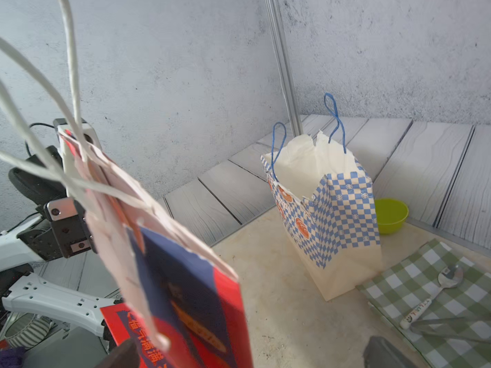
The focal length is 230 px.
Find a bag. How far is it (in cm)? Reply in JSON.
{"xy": [329, 220], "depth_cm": 45.9}
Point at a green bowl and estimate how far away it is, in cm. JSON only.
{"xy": [391, 209], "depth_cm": 62.0}
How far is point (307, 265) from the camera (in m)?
0.556
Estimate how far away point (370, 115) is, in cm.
63.4
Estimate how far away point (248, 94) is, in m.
0.765
